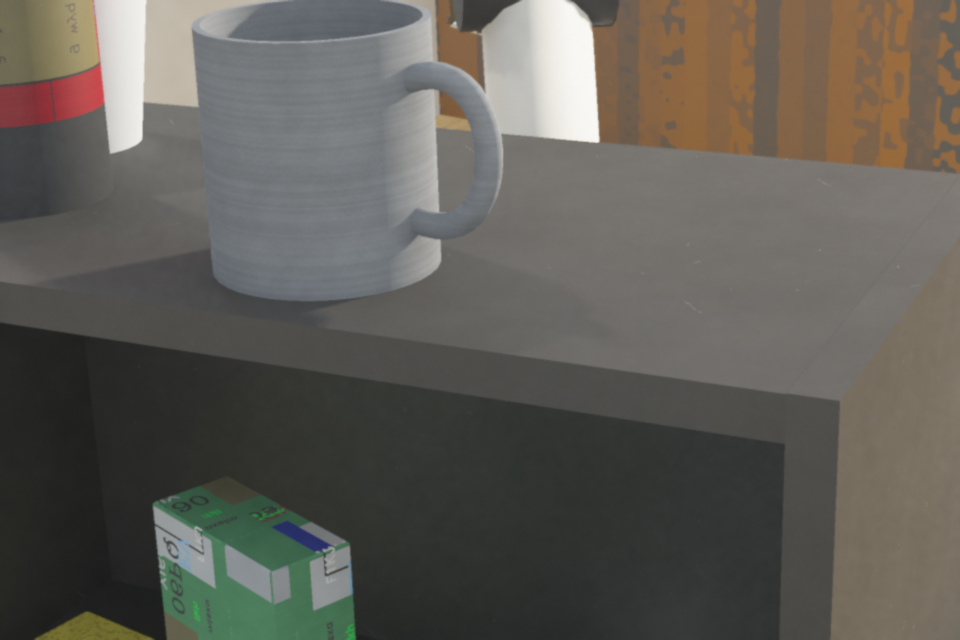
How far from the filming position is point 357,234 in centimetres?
65.3

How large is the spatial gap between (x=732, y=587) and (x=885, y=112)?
3967 millimetres

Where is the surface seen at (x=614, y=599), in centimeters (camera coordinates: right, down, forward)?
(6.9, 14.4, 93.4)

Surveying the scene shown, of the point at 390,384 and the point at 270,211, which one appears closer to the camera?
the point at 270,211

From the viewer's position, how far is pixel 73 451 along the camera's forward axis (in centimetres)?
103.6

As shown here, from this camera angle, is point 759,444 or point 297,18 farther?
point 759,444

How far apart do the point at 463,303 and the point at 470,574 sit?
13.69 inches

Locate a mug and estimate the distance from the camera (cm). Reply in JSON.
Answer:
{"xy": [330, 147], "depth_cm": 64.0}

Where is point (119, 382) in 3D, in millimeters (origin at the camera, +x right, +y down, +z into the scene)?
(-205, 36, 1032)

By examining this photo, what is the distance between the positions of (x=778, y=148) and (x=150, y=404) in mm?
4086

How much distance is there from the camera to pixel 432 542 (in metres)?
0.973

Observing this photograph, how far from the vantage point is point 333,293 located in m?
0.658

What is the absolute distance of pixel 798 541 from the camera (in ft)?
1.896

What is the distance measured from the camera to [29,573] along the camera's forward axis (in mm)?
1014

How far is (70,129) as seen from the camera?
767mm

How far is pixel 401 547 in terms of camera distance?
3.224 ft

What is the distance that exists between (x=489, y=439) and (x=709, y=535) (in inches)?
4.86

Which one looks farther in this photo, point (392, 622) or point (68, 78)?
point (392, 622)
